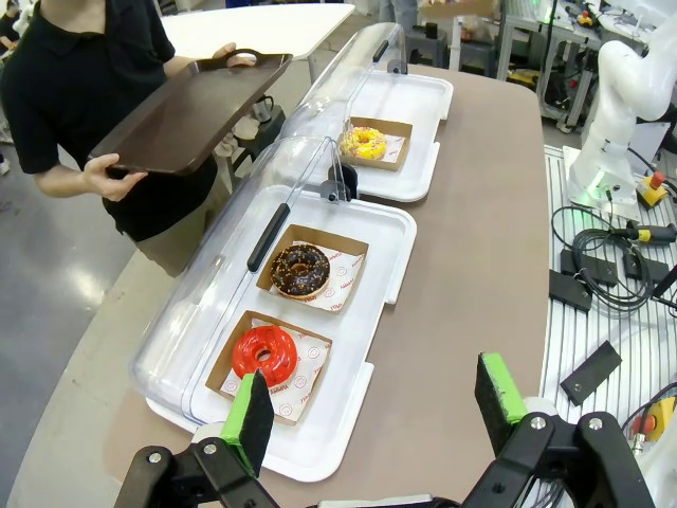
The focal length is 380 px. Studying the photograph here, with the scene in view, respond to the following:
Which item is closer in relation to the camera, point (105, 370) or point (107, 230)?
point (105, 370)

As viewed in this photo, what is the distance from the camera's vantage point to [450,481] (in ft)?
1.41

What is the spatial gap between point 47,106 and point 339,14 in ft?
4.10

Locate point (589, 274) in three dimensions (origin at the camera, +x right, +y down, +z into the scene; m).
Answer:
(0.558, 0.033, 0.723)

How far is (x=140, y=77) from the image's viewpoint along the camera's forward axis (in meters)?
0.62

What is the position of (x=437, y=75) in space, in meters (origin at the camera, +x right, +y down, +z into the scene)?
(0.279, -0.514, 0.965)

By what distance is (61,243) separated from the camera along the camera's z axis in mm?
1887

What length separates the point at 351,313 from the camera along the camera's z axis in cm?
56.7

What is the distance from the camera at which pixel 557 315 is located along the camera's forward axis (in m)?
0.70

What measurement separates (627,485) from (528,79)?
2.99 meters

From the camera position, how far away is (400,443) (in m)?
0.46

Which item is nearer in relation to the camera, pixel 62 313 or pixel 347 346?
pixel 347 346

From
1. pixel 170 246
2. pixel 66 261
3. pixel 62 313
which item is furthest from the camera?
pixel 66 261

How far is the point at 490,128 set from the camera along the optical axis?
0.81m

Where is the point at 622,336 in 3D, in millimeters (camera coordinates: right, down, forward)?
(610, 163, 651)

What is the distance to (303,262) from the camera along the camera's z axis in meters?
0.60

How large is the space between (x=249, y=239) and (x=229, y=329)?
0.647 feet

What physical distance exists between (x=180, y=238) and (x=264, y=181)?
53.4 cm

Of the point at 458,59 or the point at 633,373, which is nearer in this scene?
the point at 633,373

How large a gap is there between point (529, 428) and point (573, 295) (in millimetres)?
751

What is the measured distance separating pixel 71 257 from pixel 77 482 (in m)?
1.24

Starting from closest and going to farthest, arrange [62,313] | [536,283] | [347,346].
[347,346] < [536,283] < [62,313]

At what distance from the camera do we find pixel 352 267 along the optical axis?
24.15 inches
